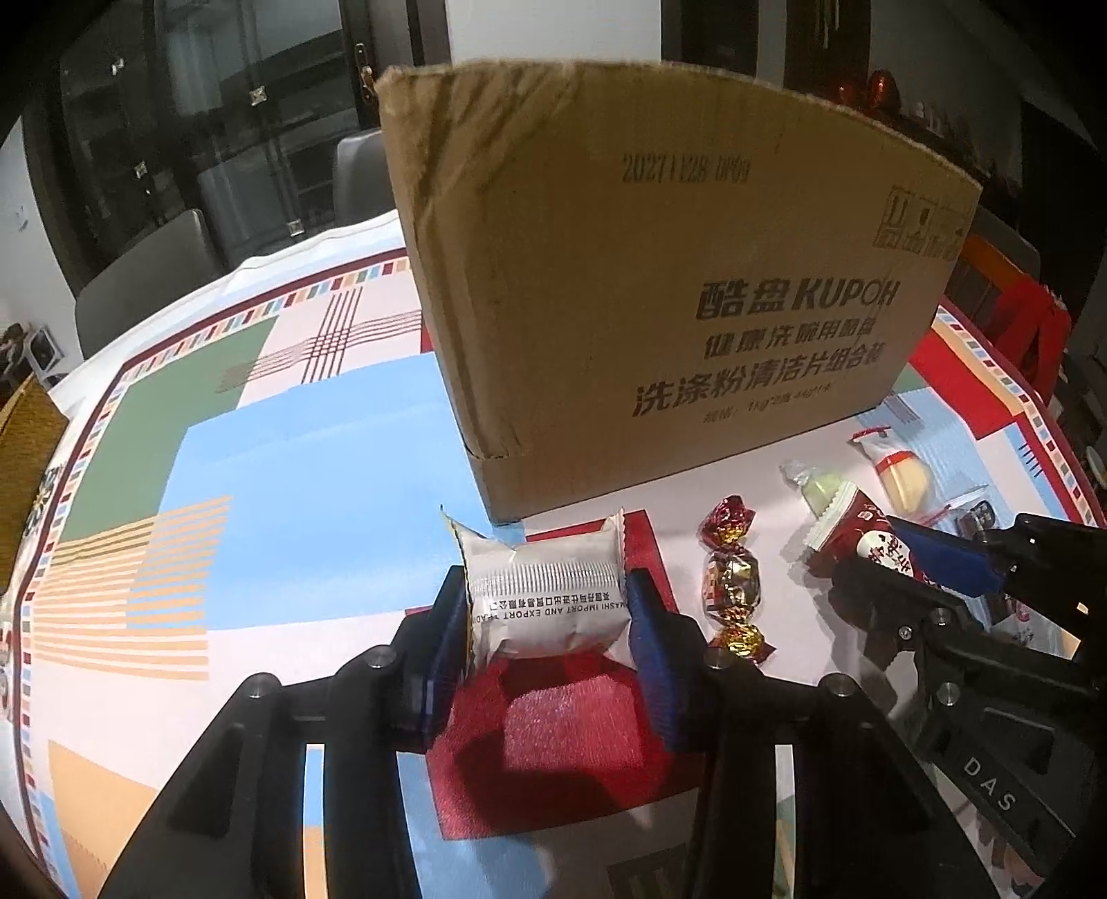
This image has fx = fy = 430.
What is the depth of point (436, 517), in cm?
16.6
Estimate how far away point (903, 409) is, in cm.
19.3
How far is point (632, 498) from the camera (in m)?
0.165
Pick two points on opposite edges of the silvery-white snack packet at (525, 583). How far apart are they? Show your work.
True span ≈ 4.1 cm
Edges: (468, 592), (624, 570)
Apparent span = √((624 - 468)² + (592 - 570)²) = 158 px
